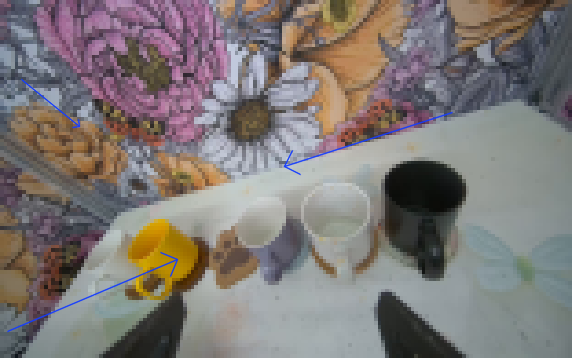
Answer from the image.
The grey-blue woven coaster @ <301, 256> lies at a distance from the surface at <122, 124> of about 52.1 cm.
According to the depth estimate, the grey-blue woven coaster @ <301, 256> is 34.7 cm from the camera.
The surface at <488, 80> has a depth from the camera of 39.1 cm.
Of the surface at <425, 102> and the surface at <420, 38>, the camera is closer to the surface at <420, 38>.
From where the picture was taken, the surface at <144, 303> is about 41.8 cm away.
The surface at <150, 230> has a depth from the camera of 38.9 cm.
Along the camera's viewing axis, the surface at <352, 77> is 39.6 cm out.
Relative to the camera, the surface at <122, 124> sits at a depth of 49.5 cm.
